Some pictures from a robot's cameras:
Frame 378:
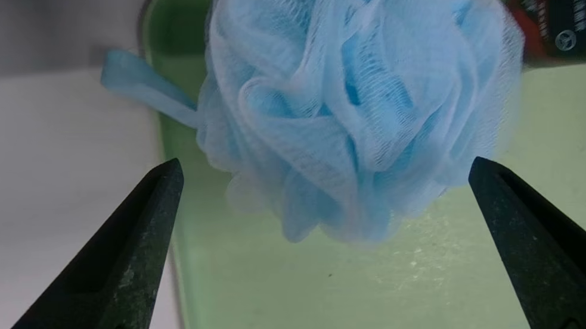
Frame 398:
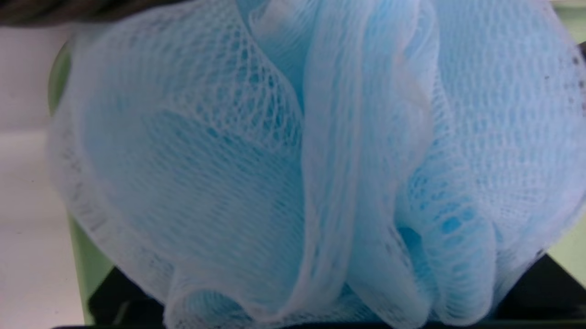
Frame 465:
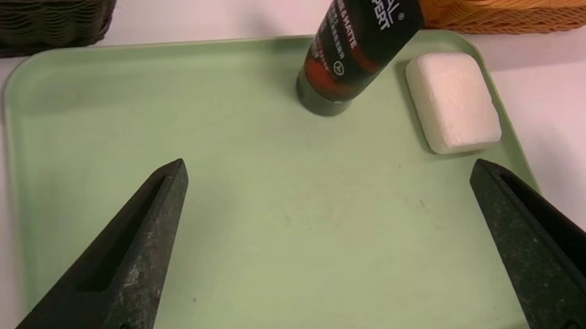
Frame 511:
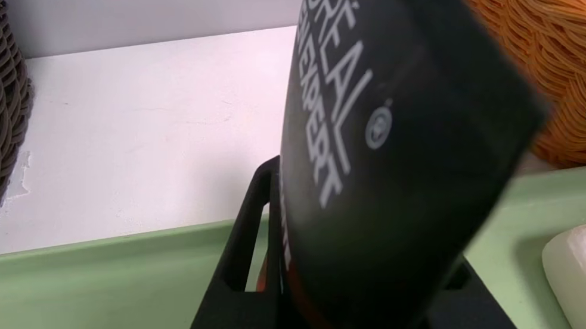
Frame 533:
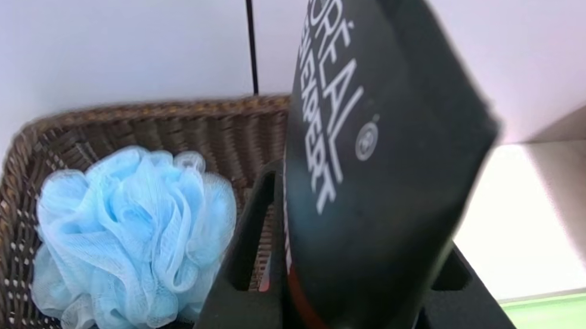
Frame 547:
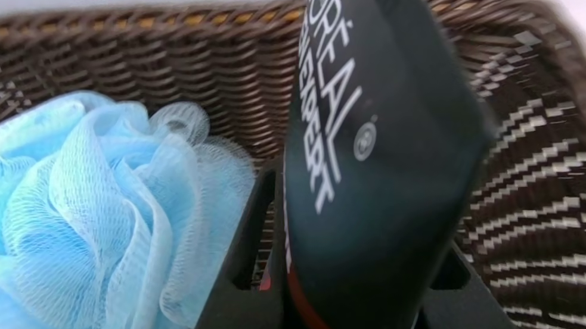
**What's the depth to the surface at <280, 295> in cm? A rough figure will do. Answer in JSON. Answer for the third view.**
{"value_cm": 25}

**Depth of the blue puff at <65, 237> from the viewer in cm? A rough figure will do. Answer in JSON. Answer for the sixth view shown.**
{"value_cm": 12}

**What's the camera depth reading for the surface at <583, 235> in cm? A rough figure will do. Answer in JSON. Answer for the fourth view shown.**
{"value_cm": 13}

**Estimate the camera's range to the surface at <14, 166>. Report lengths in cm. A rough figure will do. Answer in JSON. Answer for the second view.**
{"value_cm": 13}

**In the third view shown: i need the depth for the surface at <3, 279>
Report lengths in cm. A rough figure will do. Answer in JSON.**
{"value_cm": 22}

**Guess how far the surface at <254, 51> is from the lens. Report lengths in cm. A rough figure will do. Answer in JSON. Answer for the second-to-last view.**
{"value_cm": 29}

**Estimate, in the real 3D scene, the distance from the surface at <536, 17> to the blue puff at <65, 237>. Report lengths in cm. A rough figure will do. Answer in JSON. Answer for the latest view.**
{"value_cm": 20}

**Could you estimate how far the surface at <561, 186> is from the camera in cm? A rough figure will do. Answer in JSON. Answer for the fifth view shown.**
{"value_cm": 39}

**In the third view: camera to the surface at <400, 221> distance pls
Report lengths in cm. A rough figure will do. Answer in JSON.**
{"value_cm": 29}

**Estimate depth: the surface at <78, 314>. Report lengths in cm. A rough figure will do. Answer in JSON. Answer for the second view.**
{"value_cm": 14}

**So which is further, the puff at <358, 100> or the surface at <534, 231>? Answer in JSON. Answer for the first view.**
{"value": "puff at <358, 100>"}

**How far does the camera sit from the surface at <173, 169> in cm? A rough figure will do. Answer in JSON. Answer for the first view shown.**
{"value_cm": 11}

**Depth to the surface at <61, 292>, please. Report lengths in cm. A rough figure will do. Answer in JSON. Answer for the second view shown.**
{"value_cm": 14}

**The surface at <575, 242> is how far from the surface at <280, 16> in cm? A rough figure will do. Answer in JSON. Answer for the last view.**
{"value_cm": 15}

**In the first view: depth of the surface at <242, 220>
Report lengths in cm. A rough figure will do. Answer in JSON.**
{"value_cm": 23}

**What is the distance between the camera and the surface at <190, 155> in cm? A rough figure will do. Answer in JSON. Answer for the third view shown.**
{"value_cm": 27}

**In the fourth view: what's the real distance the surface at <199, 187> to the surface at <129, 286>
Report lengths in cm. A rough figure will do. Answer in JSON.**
{"value_cm": 5}

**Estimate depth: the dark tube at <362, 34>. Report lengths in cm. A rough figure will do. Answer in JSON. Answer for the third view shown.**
{"value_cm": 23}

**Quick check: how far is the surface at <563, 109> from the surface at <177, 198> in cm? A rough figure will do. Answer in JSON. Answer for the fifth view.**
{"value_cm": 38}

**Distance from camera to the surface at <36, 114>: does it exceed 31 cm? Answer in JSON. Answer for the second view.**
{"value": false}

